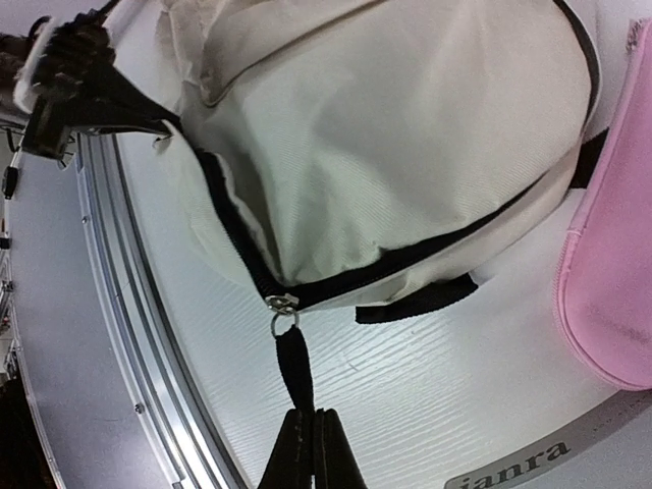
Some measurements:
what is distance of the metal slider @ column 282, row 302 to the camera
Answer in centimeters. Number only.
16.8

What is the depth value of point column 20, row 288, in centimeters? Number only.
53.9

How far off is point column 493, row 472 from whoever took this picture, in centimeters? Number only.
15.8

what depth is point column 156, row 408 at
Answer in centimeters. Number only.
29.3

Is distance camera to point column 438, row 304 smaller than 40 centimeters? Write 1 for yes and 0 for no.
1

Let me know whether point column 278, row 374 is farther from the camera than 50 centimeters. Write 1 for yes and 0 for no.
0

